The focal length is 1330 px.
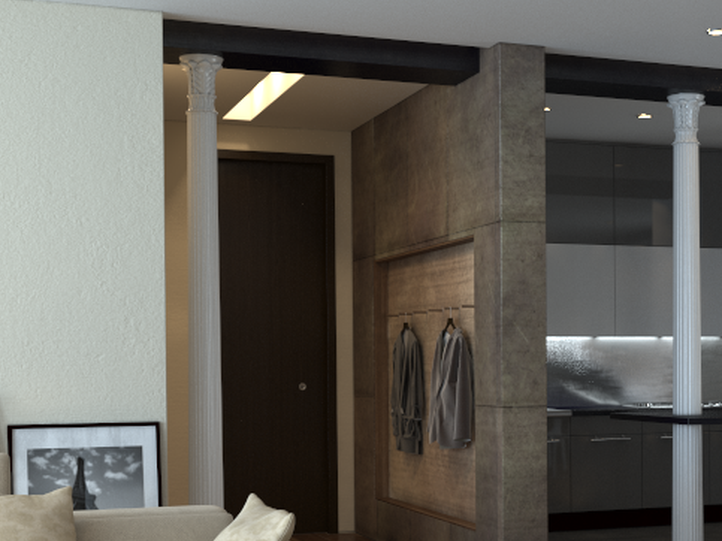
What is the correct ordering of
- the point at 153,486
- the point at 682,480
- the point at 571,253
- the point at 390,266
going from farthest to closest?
the point at 571,253 → the point at 390,266 → the point at 682,480 → the point at 153,486

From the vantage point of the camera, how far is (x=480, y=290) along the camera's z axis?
745 cm

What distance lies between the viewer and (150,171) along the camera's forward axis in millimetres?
6691

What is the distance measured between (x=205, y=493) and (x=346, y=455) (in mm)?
2909

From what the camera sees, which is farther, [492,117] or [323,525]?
[323,525]

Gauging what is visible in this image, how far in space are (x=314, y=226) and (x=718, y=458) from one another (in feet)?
11.7

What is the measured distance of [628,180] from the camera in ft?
34.2

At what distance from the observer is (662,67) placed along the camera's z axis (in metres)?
7.86

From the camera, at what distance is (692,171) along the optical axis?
8023 mm

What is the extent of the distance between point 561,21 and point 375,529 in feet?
13.5

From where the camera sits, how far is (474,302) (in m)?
7.54

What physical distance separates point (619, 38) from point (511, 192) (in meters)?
1.00

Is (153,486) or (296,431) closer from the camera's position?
(153,486)

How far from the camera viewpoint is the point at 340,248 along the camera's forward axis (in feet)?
32.7

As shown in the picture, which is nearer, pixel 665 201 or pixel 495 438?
pixel 495 438

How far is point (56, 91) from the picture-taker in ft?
21.6

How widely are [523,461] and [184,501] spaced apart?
326 cm

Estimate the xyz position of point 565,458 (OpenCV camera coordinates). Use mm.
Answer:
(1512, 1385, 9660)

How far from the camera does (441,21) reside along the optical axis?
270 inches

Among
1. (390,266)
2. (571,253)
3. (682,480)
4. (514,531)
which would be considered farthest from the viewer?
(571,253)

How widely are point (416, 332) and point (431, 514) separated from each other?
128cm

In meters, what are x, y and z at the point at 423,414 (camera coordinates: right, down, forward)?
(0.41, 0.95, 8.69)

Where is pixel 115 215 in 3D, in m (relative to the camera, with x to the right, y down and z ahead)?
(-1.18, -0.26, 6.63)
